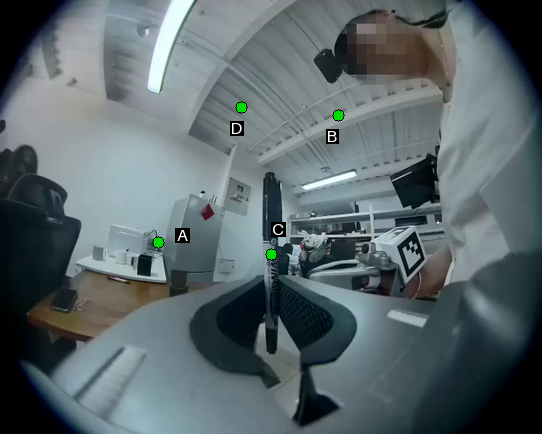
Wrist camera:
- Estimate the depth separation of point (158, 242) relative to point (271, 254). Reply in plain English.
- Roughly 1.30 meters farther from the camera.
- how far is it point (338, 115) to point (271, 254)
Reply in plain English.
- My estimate is 2.22 meters.
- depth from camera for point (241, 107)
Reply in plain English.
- It's roughly 1.54 meters from the lens.
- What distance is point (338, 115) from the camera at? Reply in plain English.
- Close to 1.43 meters.
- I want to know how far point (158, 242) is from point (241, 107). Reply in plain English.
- My estimate is 2.26 meters.
